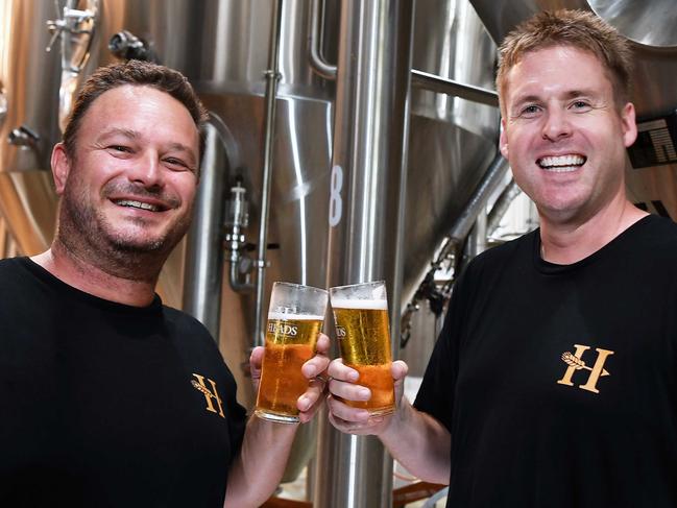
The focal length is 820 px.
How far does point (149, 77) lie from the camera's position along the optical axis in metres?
1.40

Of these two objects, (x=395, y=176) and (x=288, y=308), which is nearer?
(x=288, y=308)

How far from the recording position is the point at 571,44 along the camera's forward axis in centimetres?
130

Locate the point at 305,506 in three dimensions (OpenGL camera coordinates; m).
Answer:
(-0.12, -0.92, -2.97)

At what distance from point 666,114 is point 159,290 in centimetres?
178

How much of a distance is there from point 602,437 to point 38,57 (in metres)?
2.71

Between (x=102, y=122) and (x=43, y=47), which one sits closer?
(x=102, y=122)

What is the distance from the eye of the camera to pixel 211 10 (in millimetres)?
2691

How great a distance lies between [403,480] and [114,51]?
3.19 meters

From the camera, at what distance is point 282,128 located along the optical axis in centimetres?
273

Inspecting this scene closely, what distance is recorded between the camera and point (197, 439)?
4.18ft

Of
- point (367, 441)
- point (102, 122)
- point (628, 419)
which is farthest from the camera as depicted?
point (367, 441)

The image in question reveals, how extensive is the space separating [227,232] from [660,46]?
4.90ft

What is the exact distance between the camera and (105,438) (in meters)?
1.17

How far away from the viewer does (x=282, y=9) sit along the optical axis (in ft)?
8.72

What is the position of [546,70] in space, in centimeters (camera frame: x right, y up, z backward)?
(33, 29, -131)

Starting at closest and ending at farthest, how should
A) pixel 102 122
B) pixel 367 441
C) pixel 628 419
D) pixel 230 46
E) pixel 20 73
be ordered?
pixel 628 419 < pixel 102 122 < pixel 367 441 < pixel 230 46 < pixel 20 73

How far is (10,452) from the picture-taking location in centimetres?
110

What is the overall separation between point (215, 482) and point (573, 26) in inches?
36.5

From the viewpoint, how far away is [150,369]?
4.16ft

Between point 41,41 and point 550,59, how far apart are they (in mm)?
2436

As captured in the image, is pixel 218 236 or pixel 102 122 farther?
pixel 218 236

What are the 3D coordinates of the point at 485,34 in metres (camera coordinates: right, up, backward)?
(0.53, 0.80, -2.98)
